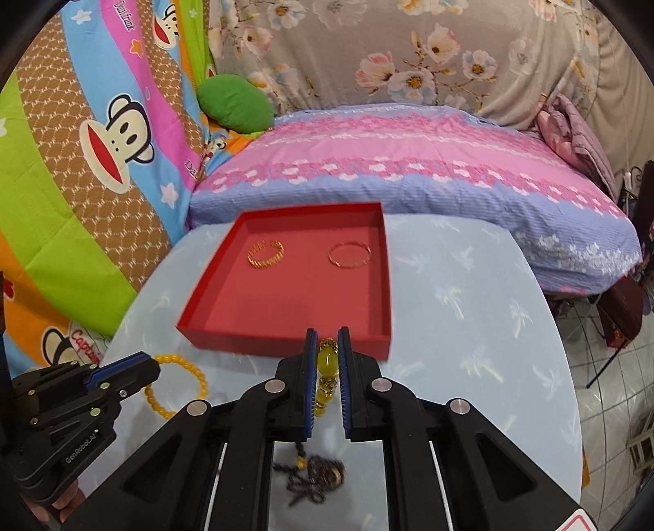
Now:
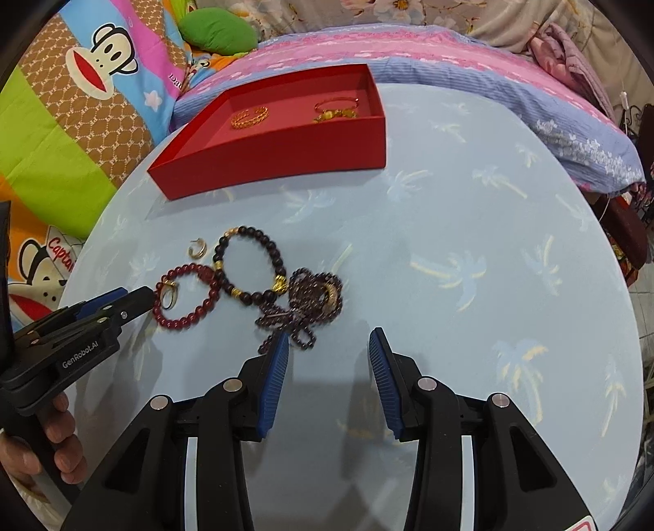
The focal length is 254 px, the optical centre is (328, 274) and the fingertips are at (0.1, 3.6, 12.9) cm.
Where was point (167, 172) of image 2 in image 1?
[195, 333]
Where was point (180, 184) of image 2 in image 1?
[205, 339]
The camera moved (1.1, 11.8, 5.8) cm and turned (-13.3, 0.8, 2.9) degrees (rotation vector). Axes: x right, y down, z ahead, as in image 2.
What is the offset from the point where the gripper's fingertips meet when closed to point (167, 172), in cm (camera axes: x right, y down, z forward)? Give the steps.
Match in image 1: (195, 333)
Lens distortion: too large to triangulate
Depth by eye ≈ 20.2 cm
Right of the camera ≈ -16.2 cm
Down from the camera ≈ -10.3 cm
From the fingertips = (right, down, depth) - fingertips = (-16.2, -10.3, 20.2) - (0.1, 3.6, 12.9) = (-16.3, -13.9, 7.3) cm
Between the fingers? no
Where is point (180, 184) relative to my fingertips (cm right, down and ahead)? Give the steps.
Match in image 1: (205, 339)
Lens distortion: too large to triangulate
Depth by eye ≈ 21.9 cm
Right of the camera ≈ -15.4 cm
Down from the camera ≈ -9.4 cm
From the fingertips = (right, down, depth) - fingertips = (-15.4, -9.4, 21.9) - (0.1, 3.6, 12.9) = (-15.5, -13.0, 9.0) cm
Between the fingers? no
